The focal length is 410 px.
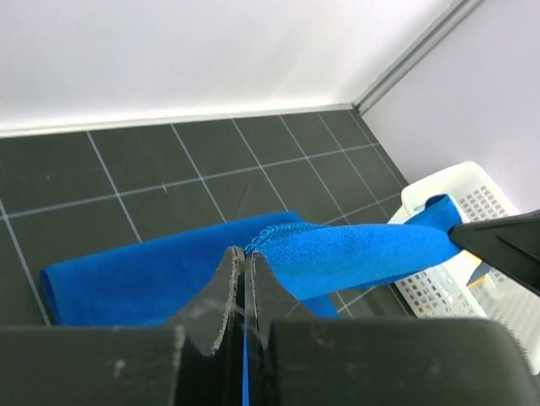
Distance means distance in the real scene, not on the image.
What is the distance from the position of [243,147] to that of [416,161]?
1.379 feet

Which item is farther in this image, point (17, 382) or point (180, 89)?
point (180, 89)

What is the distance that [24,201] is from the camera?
35.1 centimetres

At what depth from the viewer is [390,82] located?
0.821 m

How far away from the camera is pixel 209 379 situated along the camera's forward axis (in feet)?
0.154

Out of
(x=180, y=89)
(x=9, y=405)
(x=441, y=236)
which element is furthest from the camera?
(x=180, y=89)

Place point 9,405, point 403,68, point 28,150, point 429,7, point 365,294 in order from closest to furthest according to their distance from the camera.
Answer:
point 9,405
point 28,150
point 365,294
point 429,7
point 403,68

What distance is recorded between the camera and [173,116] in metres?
0.520

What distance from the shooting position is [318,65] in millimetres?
645

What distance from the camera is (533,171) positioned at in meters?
0.718

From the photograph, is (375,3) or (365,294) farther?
(375,3)

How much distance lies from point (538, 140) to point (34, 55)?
751 millimetres

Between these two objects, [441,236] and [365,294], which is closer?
[441,236]

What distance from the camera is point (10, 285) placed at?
0.309 metres

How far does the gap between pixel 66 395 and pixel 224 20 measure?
45.9 centimetres

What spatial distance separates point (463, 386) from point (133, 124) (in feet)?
1.603

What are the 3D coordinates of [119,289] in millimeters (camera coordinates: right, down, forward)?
(-133, 76, 354)

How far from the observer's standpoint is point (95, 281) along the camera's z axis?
345 mm

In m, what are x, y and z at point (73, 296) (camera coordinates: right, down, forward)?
(-0.163, 0.077, 0.328)

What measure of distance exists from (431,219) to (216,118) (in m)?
0.337

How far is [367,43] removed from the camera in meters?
0.670

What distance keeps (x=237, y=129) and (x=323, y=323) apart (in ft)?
1.838

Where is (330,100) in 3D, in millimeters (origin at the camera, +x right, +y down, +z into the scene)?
(115, -197, 790)
